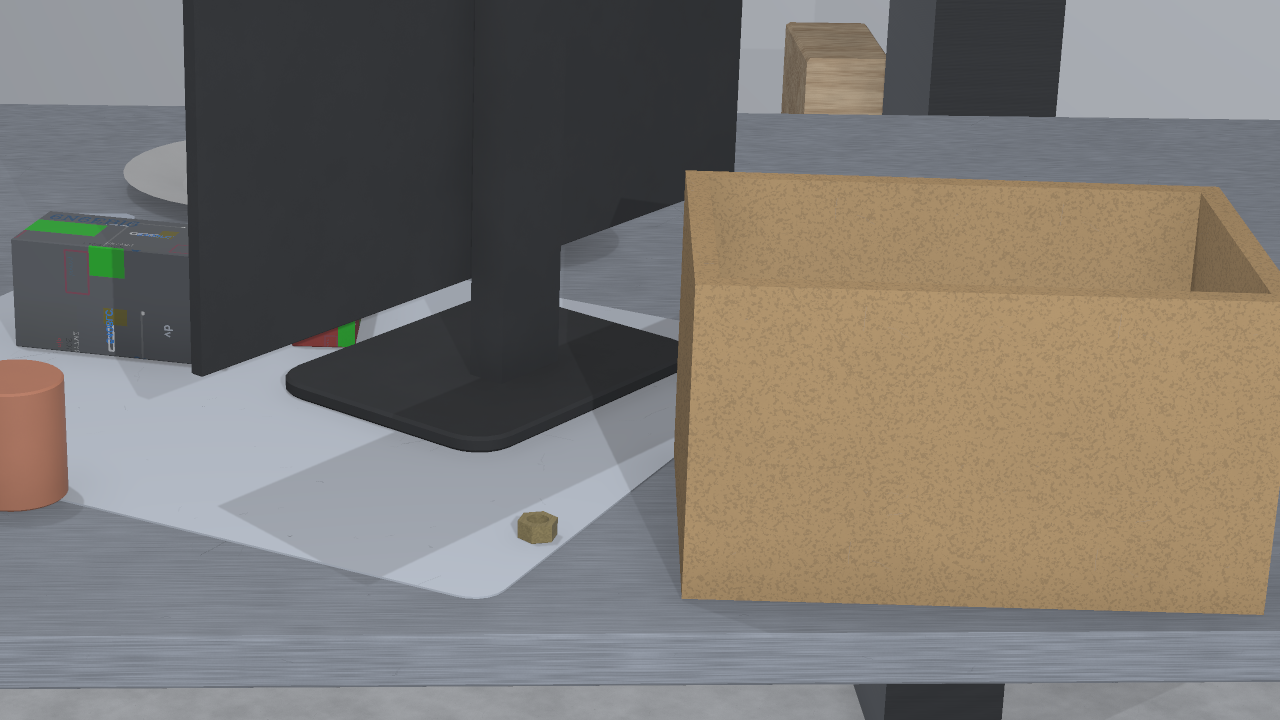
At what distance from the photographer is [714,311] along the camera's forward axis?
4.430 feet

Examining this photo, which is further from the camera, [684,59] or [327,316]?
[684,59]

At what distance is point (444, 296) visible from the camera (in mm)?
1837

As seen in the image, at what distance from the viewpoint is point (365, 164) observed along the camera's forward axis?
1.549 metres

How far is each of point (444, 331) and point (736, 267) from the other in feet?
0.894

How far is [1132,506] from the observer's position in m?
1.388

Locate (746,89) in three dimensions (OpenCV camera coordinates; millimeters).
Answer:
(172, -438, 4430)

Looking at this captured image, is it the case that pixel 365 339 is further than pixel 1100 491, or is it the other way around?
pixel 365 339

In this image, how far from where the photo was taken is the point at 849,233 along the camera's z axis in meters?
1.533

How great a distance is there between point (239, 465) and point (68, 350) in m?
0.218

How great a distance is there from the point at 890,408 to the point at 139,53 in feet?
12.576

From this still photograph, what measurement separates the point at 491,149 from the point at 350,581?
31.8 centimetres

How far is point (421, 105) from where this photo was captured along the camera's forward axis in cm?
157.7

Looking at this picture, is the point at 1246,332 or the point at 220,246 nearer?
the point at 1246,332

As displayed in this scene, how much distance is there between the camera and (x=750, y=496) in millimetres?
1385

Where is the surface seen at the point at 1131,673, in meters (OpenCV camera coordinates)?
(0.250, 0.160, 1.395)

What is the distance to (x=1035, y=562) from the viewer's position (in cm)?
139.9
